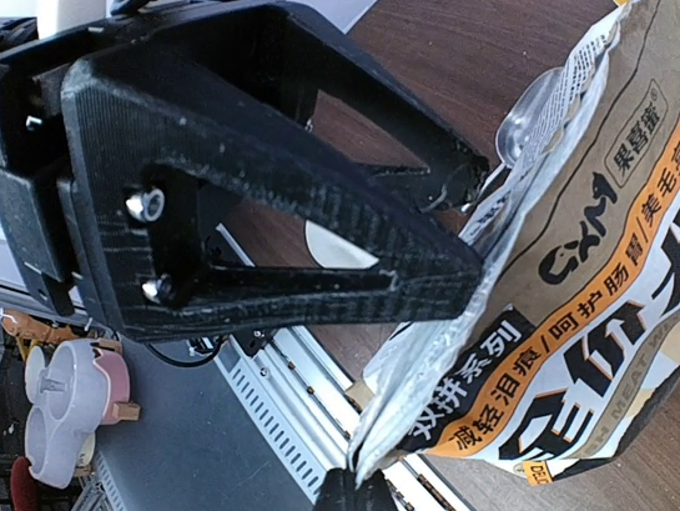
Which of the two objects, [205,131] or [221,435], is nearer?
[205,131]

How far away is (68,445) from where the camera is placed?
54.3cm

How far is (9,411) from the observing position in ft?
9.112

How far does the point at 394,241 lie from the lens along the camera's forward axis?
2.88 inches

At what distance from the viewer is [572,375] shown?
0.144 meters

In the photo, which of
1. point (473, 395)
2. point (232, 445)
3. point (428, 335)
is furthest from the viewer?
point (232, 445)

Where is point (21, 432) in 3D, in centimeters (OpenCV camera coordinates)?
(-256.8, 141.2, 253.6)

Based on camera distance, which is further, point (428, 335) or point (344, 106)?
point (344, 106)

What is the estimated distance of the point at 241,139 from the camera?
0.204ft

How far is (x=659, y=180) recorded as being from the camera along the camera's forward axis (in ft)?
0.388

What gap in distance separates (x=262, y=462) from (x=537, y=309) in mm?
423

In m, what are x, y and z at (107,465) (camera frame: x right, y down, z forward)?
(-0.404, 0.361, 0.598)

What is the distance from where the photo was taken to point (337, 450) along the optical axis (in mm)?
410

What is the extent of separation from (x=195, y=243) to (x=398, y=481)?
14.54 inches

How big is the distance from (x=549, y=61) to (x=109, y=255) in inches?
19.40

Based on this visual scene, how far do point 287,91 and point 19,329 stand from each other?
73.5 cm

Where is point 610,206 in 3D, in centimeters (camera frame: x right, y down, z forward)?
(8.5, -1.6, 11.5)

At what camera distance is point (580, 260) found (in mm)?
116

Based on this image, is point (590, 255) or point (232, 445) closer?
point (590, 255)

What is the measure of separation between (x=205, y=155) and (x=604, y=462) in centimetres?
23.4

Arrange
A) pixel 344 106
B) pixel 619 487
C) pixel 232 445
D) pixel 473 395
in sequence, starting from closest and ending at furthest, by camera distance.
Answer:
pixel 473 395 → pixel 619 487 → pixel 232 445 → pixel 344 106

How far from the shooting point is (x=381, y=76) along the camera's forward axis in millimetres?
107
